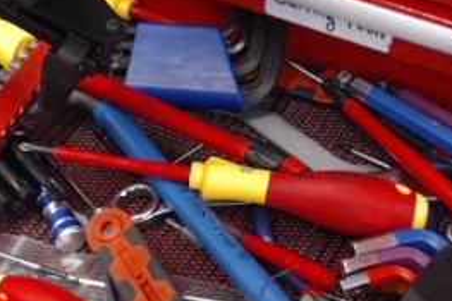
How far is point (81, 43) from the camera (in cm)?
43.7
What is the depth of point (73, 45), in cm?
43.7
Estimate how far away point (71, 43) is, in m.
0.437
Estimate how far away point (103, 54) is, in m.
0.440
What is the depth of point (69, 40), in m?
0.437
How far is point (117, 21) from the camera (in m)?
0.431
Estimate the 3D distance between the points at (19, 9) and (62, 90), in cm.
3.9
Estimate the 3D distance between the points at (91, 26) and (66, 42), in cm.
1.7
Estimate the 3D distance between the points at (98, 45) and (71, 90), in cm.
2.5
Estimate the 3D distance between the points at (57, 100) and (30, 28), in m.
0.036
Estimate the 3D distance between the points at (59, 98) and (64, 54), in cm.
3.4
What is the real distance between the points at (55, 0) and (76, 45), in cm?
2.1
